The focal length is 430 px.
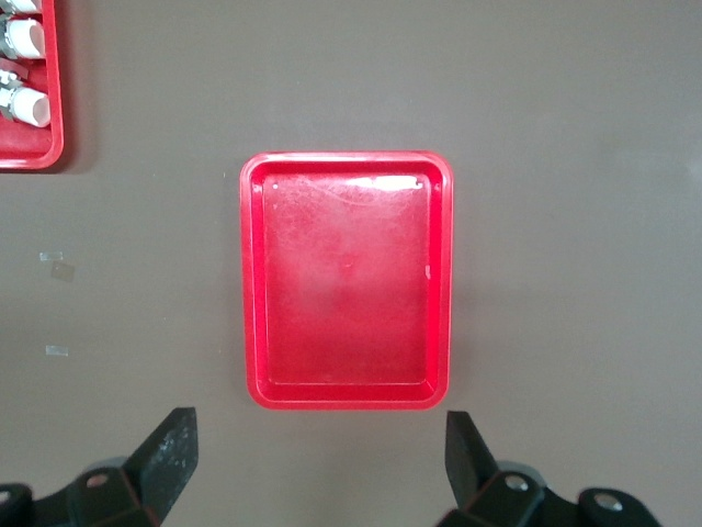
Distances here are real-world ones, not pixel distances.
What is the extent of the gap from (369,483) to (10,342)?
54.3 cm

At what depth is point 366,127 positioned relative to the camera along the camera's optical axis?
0.548m

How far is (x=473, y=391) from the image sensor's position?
1.925 feet

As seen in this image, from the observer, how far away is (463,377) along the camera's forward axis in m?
0.584

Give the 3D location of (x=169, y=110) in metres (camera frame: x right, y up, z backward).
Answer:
(-0.240, 0.202, -0.550)

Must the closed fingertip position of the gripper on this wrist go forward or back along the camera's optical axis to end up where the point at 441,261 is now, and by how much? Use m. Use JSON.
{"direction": "forward", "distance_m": 0.382}

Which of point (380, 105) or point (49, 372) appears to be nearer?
point (380, 105)

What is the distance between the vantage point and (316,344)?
58.2 centimetres

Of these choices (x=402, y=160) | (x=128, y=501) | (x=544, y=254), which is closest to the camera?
(x=128, y=501)

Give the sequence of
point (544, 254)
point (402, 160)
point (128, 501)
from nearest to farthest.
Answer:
1. point (128, 501)
2. point (402, 160)
3. point (544, 254)

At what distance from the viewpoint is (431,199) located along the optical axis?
556mm

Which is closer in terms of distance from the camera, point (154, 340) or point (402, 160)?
point (402, 160)

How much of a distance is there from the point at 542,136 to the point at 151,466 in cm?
56.9

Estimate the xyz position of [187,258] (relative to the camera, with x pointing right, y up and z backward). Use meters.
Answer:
(-0.225, 0.009, -0.572)

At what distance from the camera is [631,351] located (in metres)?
0.578

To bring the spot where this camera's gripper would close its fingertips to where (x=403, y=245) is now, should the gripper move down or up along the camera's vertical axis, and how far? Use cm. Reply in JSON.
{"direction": "up", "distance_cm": 8.6}

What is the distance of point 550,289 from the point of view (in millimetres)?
569

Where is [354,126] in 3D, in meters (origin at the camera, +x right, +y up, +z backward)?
(0.001, 0.179, -0.548)

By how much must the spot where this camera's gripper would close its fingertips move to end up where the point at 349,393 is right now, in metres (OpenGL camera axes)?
(0.005, -0.114, -0.411)

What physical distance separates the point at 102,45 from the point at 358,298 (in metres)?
0.465

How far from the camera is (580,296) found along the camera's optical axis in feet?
1.870

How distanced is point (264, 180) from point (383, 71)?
206 mm

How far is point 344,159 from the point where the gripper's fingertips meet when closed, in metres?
0.413

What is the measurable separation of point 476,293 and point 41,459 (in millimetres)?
663

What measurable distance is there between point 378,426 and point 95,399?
40.2 centimetres

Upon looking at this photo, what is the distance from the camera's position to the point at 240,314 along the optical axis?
579mm

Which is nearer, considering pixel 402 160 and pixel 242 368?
pixel 402 160
